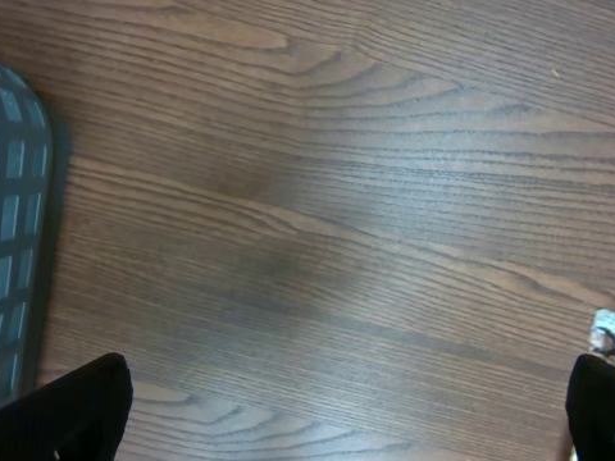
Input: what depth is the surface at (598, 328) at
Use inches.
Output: 12 inches
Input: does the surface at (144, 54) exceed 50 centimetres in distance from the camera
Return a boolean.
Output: False
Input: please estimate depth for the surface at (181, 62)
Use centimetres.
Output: 31 centimetres
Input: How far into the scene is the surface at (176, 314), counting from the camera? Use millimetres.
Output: 336 millimetres
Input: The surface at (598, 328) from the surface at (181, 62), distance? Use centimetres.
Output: 39 centimetres
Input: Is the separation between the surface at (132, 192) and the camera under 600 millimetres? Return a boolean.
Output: True
